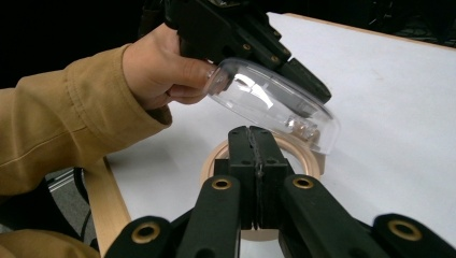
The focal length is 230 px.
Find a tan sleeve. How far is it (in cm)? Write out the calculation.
Position in the image: (73, 116)
Edge pixels: (50, 72), (89, 164)
Size in pixels = √((89 - 50)² + (164 - 72)²) = 100 px
Physical size ≈ 10.3 cm
Distance = focal length × physical size / size in pixels = 230 × 10.3 / 100 = 23.7 cm
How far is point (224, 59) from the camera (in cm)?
16.1
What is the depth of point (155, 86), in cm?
20.7
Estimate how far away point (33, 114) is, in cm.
22.4
